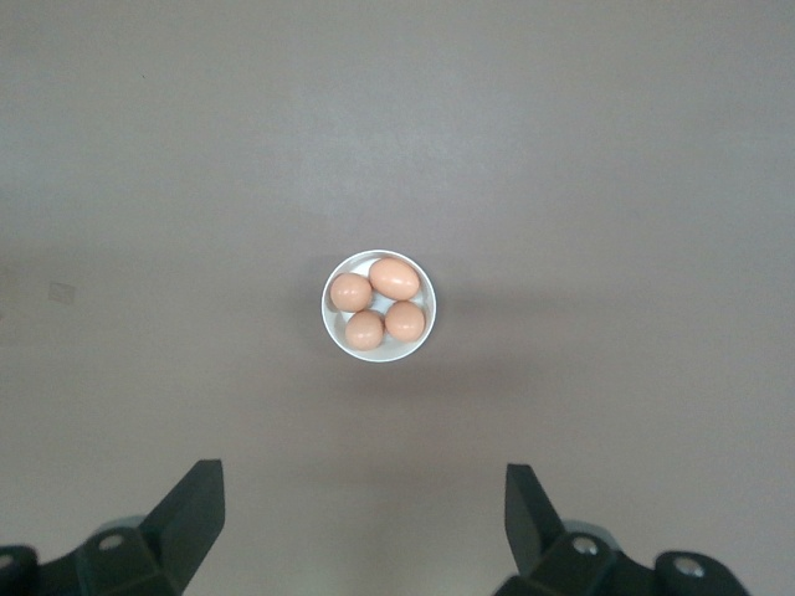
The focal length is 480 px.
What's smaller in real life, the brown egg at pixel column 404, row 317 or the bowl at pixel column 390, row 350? brown egg
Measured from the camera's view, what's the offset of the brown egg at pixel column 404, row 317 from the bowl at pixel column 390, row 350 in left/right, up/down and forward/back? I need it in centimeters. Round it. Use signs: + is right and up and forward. [1, 4, -1]
